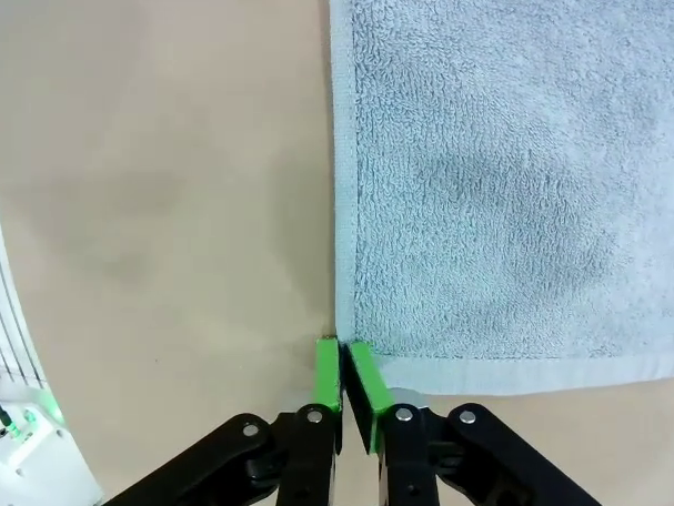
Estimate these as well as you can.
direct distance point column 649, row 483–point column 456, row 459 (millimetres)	228
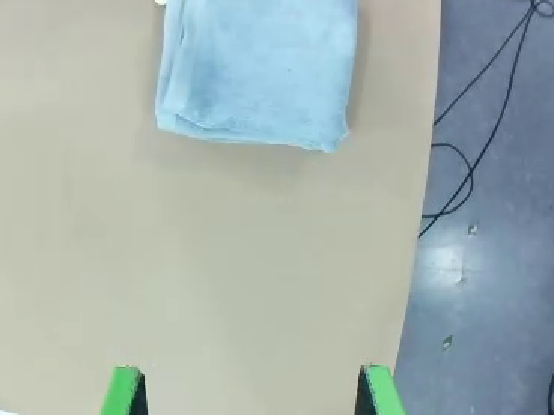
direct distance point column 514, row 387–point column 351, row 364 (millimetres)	1225
